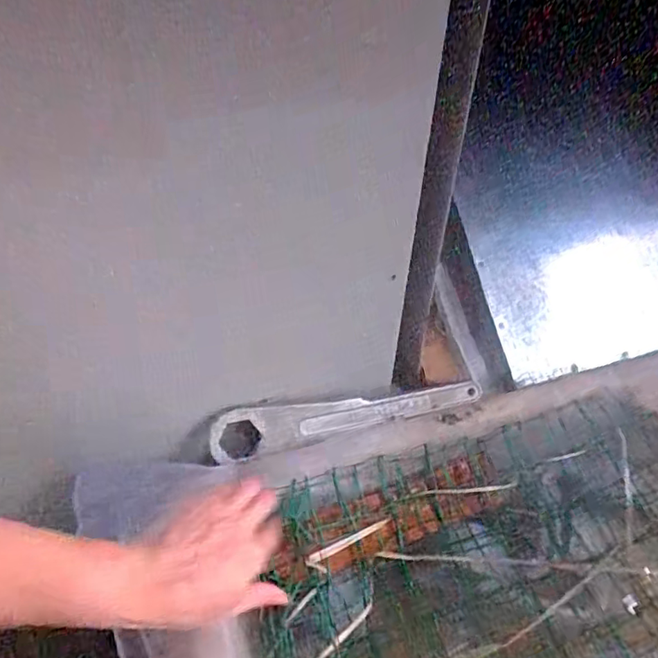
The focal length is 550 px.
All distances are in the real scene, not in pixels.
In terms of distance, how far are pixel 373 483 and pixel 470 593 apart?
14.7 cm

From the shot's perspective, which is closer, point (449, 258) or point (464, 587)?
point (464, 587)

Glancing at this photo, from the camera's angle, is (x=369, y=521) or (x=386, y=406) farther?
(x=386, y=406)

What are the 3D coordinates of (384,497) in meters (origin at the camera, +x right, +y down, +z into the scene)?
(0.061, 0.187, 0.605)

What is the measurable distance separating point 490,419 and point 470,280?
0.174 meters

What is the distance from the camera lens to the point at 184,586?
384mm

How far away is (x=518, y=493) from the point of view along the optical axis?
63.5 centimetres

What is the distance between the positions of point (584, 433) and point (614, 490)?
7.4cm

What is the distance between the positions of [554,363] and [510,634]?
0.340 meters

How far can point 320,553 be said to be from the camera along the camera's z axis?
0.545 m

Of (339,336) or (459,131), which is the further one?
(339,336)

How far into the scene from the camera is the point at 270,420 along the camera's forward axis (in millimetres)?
632

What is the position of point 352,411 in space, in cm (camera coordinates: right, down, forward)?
(2.9, 9.9, 65.4)

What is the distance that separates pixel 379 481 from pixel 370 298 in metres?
0.205

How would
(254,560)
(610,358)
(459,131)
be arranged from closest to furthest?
(254,560)
(459,131)
(610,358)

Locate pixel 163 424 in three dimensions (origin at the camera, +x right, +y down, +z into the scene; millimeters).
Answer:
(-186, 107, 611)

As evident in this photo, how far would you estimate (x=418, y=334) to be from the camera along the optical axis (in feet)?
2.218

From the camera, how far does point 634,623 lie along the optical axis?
0.554 meters

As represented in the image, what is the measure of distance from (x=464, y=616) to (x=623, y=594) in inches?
6.88

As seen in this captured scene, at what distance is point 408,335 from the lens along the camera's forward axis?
2.203 ft

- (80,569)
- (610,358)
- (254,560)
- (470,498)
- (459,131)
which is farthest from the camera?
(610,358)

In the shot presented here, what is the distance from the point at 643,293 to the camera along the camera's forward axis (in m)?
0.799

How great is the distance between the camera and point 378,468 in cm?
62.0
